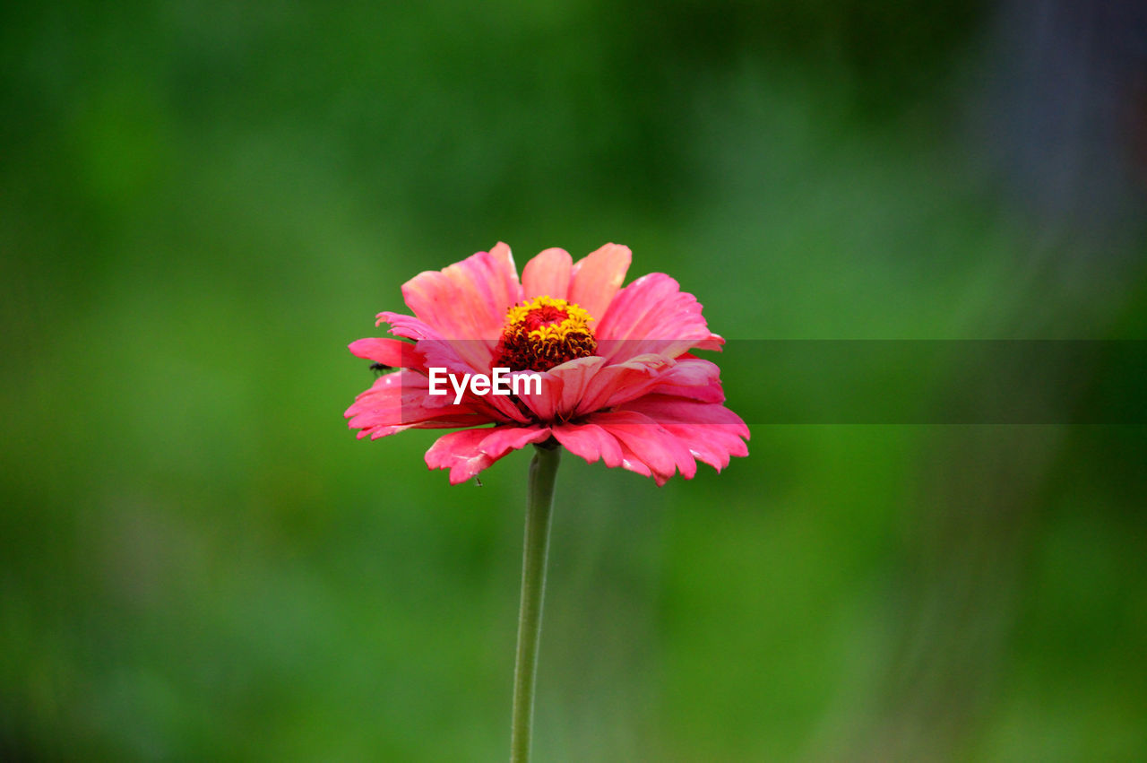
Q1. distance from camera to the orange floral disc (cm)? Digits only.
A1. 22.8

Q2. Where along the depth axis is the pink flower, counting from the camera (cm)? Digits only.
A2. 20.7

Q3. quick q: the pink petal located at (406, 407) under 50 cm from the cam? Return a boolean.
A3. true

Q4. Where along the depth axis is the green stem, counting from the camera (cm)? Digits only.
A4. 21.7

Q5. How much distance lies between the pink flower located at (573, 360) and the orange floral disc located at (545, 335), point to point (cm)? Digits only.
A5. 2.2

